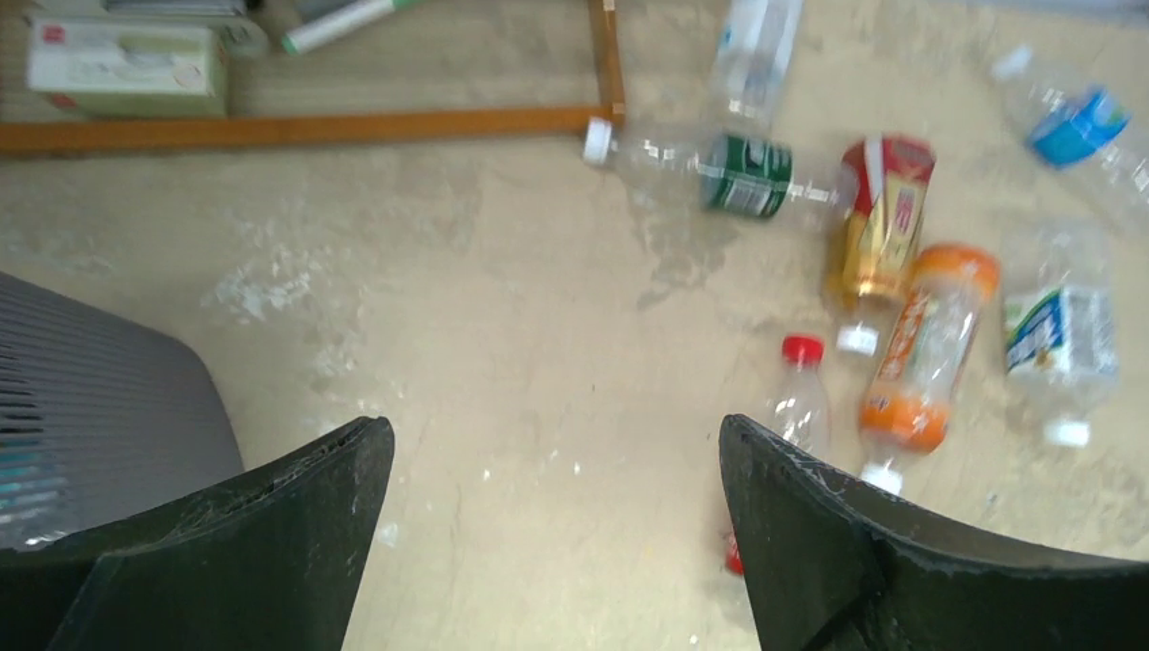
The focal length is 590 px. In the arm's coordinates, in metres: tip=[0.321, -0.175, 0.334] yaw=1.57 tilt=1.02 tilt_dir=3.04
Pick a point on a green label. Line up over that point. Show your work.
Green label: at (748, 175)
Where the gripper would land: (504, 431)
Gap right in the image ≈ 0.183 m
Gap up in the image ≈ 0.198 m
Image right, in the arm's axes = (cos(yaw), sin(yaw)) = (cos(1.57), sin(1.57)) = (0.001, 1.000)
Image up, in the arm's axes = (-sin(yaw), cos(yaw)) = (-1.000, 0.001)
Move = gap right · image right + gap up · image up = 0.183 · (0.001, 1.000) + 0.198 · (-1.000, 0.001) = (-0.198, 0.183) m
Target = tip + move = (0.321, -0.175) + (-0.198, 0.183) = (0.123, 0.008) m
Distance to move = √((-0.198)² + 0.183²) = 0.270 m
Lined up before moving (within 0.02 m)? 0.270 ≥ 0.02, so no
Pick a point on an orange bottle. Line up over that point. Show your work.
Orange bottle: at (903, 419)
Where the gripper would land: (504, 431)
Gap right in the image ≈ 0.307 m
Gap up in the image ≈ 0.009 m
Image right, in the arm's axes = (cos(yaw), sin(yaw)) = (cos(1.57), sin(1.57)) = (0.001, 1.000)
Image up, in the arm's axes = (-sin(yaw), cos(yaw)) = (-1.000, 0.001)
Move = gap right · image right + gap up · image up = 0.307 · (0.001, 1.000) + 0.009 · (-1.000, 0.001) = (-0.009, 0.307) m
Target = tip + move = (0.321, -0.175) + (-0.009, 0.307) = (0.312, 0.132) m
Distance to move = √((-0.009)² + 0.307²) = 0.307 m
Lined up before moving (within 0.02 m)? 0.307 ≥ 0.02, so no
